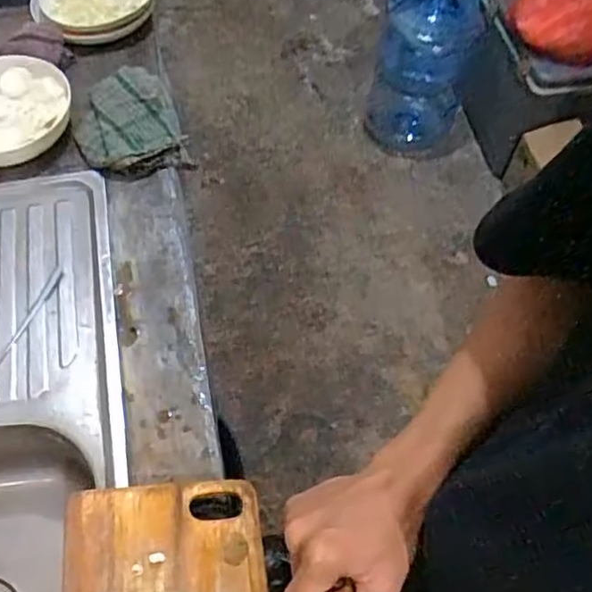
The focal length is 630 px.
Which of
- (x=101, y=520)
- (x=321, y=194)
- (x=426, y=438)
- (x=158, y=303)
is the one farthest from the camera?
(x=321, y=194)

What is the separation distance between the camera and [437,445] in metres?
0.446

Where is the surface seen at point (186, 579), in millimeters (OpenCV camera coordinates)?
(-98, 254, 529)

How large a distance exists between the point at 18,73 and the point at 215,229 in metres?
0.851

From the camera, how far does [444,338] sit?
5.017 feet

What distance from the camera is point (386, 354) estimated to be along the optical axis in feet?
4.916

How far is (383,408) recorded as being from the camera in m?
1.436

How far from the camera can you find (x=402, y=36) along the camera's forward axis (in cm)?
172.0

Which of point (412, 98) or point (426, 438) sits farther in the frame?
point (412, 98)

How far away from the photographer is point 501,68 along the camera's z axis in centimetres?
177.9

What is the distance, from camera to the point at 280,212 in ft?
5.642

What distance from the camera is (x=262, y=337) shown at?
1.529 m

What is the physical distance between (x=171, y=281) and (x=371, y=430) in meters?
0.816

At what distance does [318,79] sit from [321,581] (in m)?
1.642

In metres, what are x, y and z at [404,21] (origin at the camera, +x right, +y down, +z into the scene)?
(0.248, -0.655, 1.695)

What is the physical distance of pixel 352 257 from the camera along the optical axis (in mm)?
1626

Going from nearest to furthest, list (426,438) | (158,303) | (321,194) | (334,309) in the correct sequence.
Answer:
(426,438), (158,303), (334,309), (321,194)

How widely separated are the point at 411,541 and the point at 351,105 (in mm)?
1518

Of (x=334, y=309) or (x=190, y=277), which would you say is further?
(x=334, y=309)

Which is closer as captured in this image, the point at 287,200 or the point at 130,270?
the point at 130,270

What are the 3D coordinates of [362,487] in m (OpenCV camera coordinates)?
(0.044, 0.134, 0.433)

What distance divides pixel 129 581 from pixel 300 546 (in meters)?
0.209

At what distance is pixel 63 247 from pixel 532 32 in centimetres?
119.3
